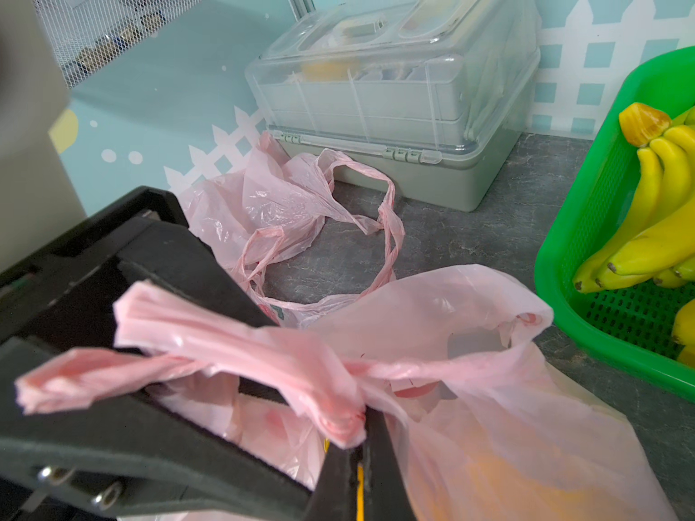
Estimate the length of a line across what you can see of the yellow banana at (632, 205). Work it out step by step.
Physical size: about 15.6 cm
Opposite edges: (589, 292), (657, 157)
Size in pixels = sqrt((657 - 589)^2 + (292 - 157)^2) = 151 px
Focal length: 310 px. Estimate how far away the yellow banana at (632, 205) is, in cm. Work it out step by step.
Distance = focal length * physical size / size in pixels = 310 * 15.6 / 151 = 32.0 cm
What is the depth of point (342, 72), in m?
0.394
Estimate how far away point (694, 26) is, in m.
0.343
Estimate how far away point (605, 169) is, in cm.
31.2
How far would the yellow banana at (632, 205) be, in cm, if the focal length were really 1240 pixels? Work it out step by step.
Distance = focal length * physical size / size in pixels = 1240 * 15.6 / 151 = 128.1 cm
